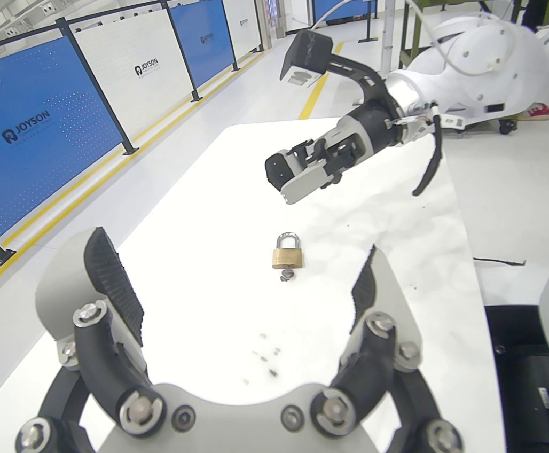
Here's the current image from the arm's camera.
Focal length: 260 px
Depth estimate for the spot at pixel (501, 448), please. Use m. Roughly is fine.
Estimated at 0.21 m.
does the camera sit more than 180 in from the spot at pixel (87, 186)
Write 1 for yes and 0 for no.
0
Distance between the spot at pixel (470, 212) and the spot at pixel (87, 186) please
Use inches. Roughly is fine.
Looks like 106 in.
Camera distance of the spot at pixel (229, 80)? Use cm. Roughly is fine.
About 384 cm from the camera.
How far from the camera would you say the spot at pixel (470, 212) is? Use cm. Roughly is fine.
Approximately 135 cm.
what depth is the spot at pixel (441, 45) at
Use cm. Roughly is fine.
Somewhere near 27 cm.
